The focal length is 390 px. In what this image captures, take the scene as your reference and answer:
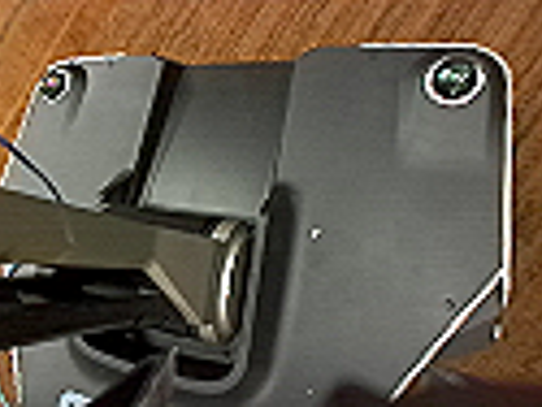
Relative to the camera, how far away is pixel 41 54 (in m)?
1.002

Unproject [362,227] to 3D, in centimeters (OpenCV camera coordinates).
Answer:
(9.3, 2.5, 41.6)

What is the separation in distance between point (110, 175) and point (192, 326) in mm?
254

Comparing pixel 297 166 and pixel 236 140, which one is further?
pixel 236 140

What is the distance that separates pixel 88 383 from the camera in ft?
1.517

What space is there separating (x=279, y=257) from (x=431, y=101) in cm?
23.4

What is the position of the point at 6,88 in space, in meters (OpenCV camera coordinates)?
(-0.721, -0.315, 1.008)

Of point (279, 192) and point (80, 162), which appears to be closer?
point (279, 192)

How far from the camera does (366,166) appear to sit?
0.434 m

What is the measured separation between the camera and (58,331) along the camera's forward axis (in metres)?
0.215

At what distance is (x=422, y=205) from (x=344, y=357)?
0.561 feet

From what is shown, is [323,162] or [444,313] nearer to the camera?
[444,313]

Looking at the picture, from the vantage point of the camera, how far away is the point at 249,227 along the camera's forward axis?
41.4cm

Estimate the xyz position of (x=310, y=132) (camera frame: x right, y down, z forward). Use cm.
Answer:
(4.4, -8.3, 45.7)

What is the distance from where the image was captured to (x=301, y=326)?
1.297 feet

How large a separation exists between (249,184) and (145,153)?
15.6 cm

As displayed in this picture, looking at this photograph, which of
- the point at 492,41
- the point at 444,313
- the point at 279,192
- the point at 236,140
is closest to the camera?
the point at 444,313

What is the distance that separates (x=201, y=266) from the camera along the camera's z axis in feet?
1.145

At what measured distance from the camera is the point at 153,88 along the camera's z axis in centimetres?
53.6

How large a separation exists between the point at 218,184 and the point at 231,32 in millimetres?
466

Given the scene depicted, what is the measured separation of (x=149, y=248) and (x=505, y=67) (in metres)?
0.406

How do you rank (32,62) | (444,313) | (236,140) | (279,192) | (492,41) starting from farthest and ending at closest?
(32,62) > (492,41) > (236,140) > (279,192) > (444,313)

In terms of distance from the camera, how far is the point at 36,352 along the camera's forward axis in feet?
1.603
